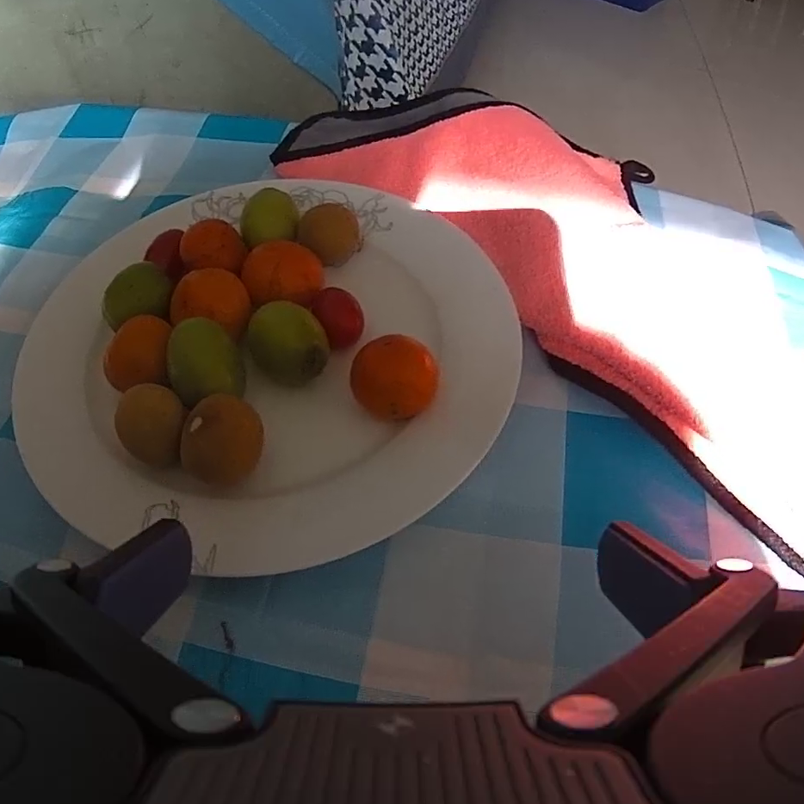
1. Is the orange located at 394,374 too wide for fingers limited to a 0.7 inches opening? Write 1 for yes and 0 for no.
1
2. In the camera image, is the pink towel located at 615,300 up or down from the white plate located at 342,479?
up
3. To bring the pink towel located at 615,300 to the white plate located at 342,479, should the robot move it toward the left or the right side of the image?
left
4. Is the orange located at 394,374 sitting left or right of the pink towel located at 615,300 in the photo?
left
